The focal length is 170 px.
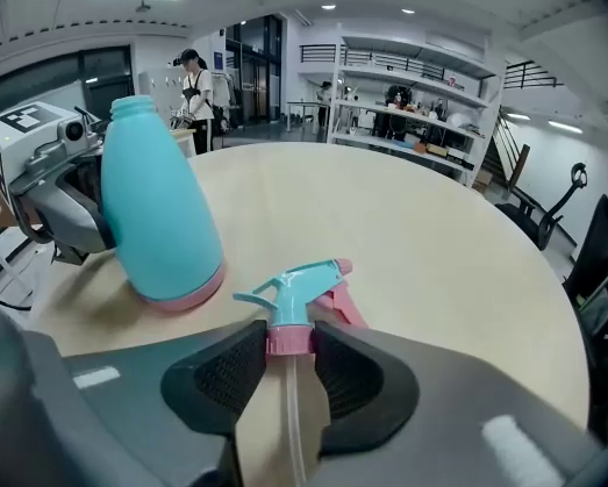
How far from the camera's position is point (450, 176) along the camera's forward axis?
203.0 centimetres

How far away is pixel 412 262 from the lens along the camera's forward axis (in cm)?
21.1

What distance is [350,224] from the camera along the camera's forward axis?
0.837 feet

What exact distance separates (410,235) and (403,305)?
0.130 m

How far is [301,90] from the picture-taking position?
15.736 feet

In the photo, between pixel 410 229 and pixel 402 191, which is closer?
pixel 410 229

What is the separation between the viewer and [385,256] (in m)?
0.214

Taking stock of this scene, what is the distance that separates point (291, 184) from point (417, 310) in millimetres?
296

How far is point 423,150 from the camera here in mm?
1768

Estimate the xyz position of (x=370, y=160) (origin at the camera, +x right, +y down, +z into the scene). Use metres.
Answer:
(0.223, -0.271, 0.533)

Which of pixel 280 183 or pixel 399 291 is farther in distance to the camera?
pixel 280 183

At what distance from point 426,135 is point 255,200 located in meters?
5.161

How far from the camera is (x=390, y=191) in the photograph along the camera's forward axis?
0.361m

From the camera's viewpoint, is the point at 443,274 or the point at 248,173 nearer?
the point at 443,274

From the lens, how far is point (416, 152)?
1784 millimetres

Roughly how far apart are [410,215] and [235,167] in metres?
0.402

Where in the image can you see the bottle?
(161, 209)

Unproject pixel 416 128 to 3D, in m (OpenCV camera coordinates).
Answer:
(2.744, -2.688, 3.347)
